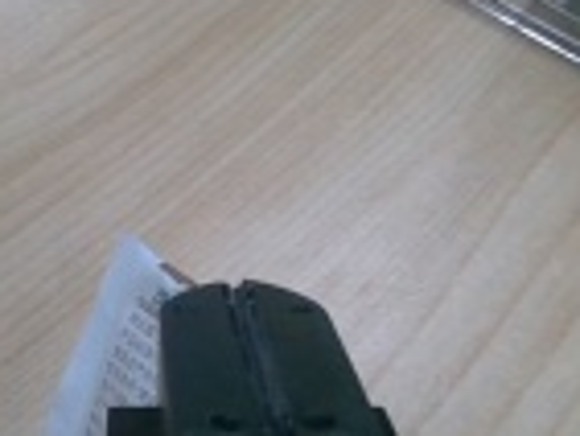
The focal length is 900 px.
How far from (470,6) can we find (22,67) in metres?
0.104

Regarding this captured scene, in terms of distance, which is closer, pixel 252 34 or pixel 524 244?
pixel 524 244

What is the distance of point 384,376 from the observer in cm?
16.9

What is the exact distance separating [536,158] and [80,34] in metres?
0.104

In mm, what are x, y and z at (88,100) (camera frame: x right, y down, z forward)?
(-45, -26, 198)

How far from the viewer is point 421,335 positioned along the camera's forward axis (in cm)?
17.5

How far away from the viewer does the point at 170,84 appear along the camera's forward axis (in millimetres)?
202

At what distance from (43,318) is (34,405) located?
1.8cm

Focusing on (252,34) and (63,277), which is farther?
(252,34)

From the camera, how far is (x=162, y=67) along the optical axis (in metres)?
0.205

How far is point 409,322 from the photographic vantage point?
0.176 m

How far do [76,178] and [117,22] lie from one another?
4.4 cm

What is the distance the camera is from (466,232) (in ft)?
0.616

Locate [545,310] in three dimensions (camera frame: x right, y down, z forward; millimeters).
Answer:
(48, 18, 180)

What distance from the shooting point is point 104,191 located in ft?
0.610

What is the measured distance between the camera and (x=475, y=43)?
215 millimetres

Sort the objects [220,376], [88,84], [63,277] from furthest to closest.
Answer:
[88,84], [63,277], [220,376]
